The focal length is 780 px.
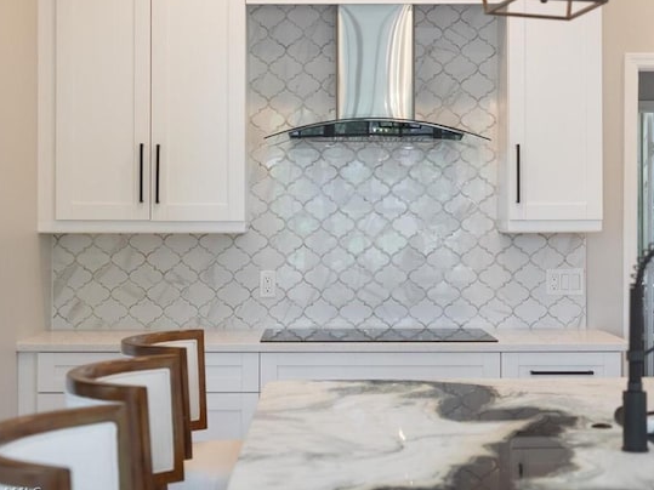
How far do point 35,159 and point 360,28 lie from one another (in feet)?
5.20

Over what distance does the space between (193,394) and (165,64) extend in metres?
1.70

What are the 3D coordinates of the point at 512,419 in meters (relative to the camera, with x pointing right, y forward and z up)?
(0.42, 1.76, -0.40)

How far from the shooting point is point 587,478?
1334 millimetres

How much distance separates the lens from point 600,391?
2066mm

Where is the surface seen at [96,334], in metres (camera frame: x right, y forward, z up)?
(-1.08, 3.67, -0.42)

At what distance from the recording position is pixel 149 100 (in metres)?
3.51

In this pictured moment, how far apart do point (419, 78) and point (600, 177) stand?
995mm

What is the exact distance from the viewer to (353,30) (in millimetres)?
3563

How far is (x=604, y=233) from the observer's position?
3792mm

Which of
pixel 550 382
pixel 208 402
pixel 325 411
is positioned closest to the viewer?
pixel 325 411

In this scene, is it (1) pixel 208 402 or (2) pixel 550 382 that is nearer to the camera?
(2) pixel 550 382

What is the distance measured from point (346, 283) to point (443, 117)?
0.95 m

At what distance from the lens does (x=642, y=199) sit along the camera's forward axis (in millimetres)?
5784

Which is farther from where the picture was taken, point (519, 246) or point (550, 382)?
point (519, 246)

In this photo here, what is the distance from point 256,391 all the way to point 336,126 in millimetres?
1224

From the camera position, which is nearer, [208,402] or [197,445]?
[197,445]

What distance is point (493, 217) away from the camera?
151 inches

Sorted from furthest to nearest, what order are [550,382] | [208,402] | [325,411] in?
[208,402]
[550,382]
[325,411]

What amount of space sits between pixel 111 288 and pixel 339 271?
44.3 inches

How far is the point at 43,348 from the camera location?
10.9 feet

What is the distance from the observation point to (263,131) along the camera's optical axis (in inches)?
151

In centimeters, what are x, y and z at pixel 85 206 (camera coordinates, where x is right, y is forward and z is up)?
(-109, 352, 17)
